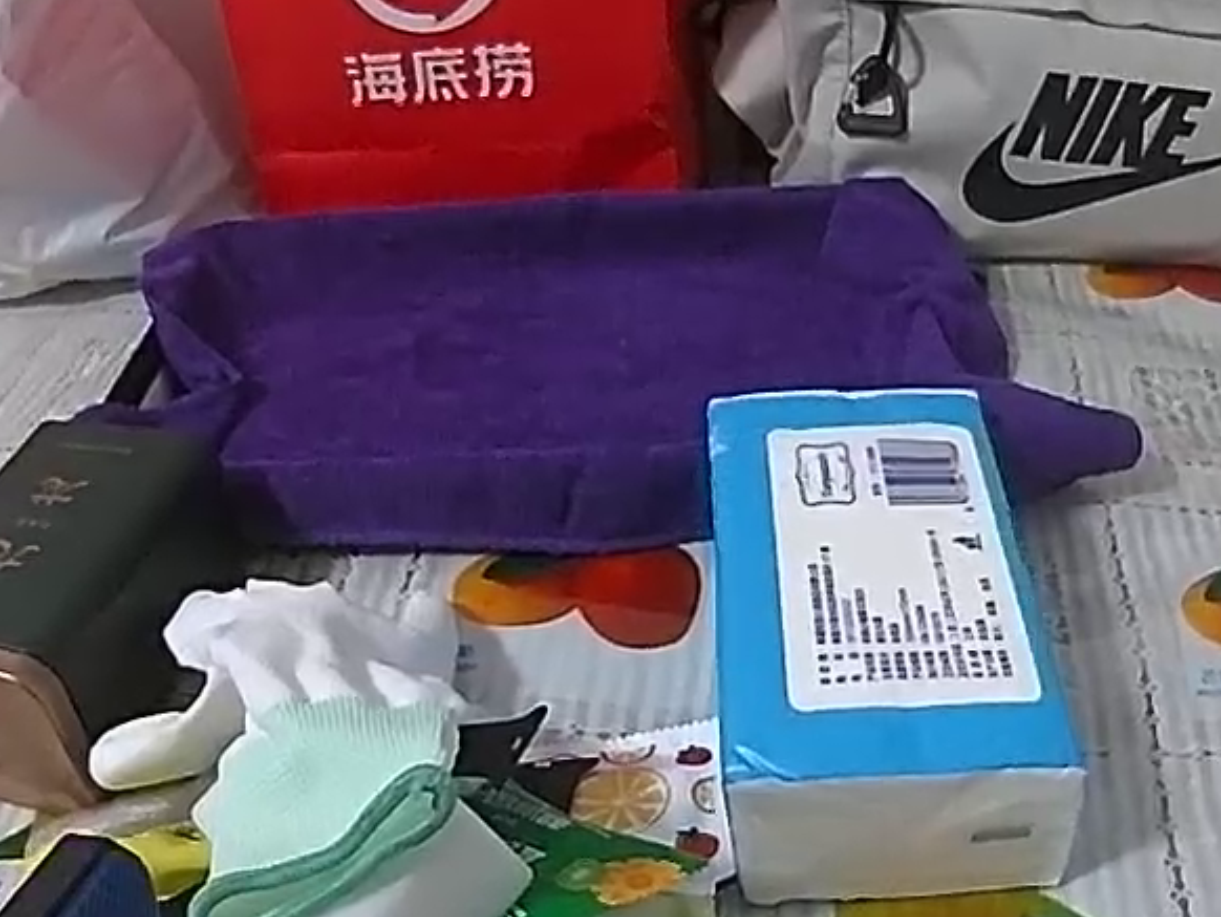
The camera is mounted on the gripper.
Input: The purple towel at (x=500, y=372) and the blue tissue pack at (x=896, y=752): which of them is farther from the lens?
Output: purple towel
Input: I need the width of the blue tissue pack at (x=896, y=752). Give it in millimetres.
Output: 87
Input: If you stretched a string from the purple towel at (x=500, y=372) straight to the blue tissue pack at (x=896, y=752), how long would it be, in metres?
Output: 0.294
